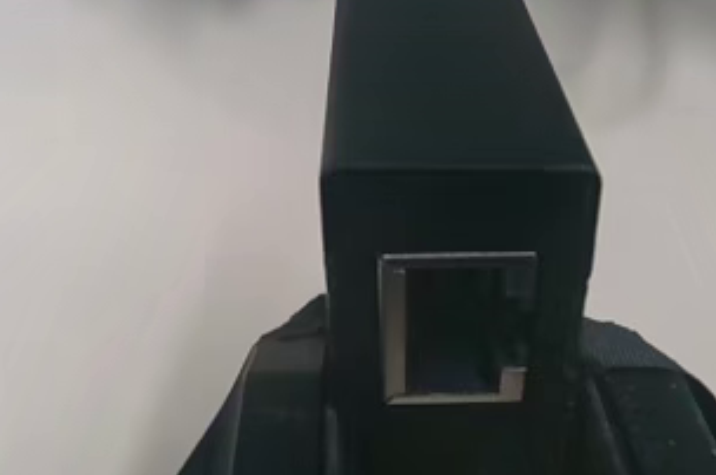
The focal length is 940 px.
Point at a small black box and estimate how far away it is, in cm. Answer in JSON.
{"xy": [458, 182], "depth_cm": 6.7}
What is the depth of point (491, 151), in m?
0.068
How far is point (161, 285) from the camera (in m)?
0.224
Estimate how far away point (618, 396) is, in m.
0.074
